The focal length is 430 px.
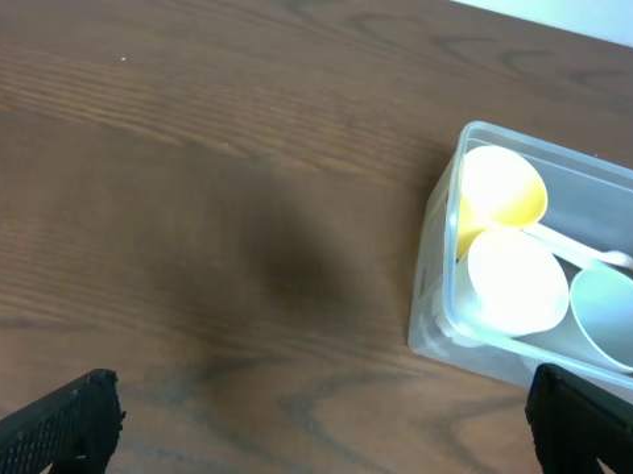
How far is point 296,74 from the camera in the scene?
47.8 centimetres

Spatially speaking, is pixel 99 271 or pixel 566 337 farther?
pixel 99 271

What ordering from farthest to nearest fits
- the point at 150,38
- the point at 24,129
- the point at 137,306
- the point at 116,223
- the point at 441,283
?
the point at 150,38
the point at 24,129
the point at 116,223
the point at 137,306
the point at 441,283

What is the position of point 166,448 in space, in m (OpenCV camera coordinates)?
(-0.101, 0.143, 0.287)

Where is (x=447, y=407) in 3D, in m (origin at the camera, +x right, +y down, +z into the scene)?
(0.103, 0.135, 0.336)

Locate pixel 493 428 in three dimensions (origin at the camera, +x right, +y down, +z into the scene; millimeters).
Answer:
(140, 151, 335)

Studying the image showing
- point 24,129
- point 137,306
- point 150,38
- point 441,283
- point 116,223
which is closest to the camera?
point 441,283

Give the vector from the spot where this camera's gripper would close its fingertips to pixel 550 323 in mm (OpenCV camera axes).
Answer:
(157, 24, 188)

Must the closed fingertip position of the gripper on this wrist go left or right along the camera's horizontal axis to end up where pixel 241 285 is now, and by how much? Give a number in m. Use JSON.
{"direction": "left", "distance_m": 0.060}

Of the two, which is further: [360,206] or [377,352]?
[360,206]

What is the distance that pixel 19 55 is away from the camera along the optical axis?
1.367 ft

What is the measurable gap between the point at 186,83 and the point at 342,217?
0.216 m

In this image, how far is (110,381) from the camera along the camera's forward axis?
0.091 m

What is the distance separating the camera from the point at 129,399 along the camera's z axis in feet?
0.970

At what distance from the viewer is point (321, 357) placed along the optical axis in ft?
1.100

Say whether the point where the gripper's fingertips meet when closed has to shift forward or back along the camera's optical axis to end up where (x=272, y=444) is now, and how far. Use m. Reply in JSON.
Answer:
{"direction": "forward", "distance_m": 0.205}

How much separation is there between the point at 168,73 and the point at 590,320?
449mm

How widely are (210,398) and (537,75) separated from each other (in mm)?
558

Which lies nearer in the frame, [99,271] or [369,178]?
[99,271]

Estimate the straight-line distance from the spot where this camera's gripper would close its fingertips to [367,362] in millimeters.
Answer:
257

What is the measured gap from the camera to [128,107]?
0.412m

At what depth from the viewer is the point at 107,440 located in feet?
0.296

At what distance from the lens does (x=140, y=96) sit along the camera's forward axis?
42.1cm

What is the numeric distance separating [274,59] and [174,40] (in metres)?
0.111

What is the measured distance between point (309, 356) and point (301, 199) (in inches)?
5.71

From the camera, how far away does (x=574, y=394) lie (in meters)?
0.079

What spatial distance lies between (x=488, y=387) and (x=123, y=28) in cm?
50.8
